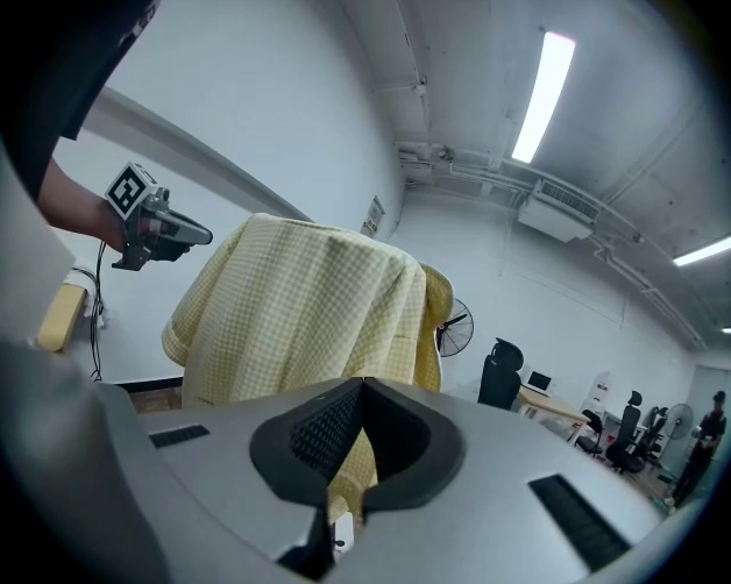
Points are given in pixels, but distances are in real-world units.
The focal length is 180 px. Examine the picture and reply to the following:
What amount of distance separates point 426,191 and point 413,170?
1.509 feet

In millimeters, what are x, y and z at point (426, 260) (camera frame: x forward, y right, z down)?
(2584, 929, -489)

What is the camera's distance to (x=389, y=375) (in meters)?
0.166

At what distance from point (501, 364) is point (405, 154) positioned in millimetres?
2663

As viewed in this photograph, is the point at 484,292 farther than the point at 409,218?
No

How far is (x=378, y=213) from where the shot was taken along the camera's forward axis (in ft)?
7.402

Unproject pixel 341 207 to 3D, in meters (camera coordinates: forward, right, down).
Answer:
(1.594, -0.230, -0.809)

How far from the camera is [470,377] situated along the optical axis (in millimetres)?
2135

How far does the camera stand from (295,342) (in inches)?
6.13

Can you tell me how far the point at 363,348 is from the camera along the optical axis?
0.159 metres

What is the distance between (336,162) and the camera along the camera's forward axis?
1304 millimetres

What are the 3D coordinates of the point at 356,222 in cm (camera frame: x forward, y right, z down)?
(190.3, -9.9, -77.6)

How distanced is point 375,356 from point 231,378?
159 millimetres

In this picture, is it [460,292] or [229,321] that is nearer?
[229,321]

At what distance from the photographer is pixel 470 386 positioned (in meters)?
2.113

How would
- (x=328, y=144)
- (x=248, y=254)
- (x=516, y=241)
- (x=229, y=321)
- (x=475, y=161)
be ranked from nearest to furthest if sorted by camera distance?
(x=229, y=321)
(x=248, y=254)
(x=328, y=144)
(x=475, y=161)
(x=516, y=241)

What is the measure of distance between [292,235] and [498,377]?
1.349 m

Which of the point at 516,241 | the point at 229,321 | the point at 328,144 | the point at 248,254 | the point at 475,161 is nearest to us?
the point at 229,321

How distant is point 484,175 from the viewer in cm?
187.4

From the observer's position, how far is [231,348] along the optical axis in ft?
0.519

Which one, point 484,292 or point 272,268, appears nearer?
point 272,268

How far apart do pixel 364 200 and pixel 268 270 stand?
1.982 metres

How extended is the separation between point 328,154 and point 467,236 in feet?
7.258
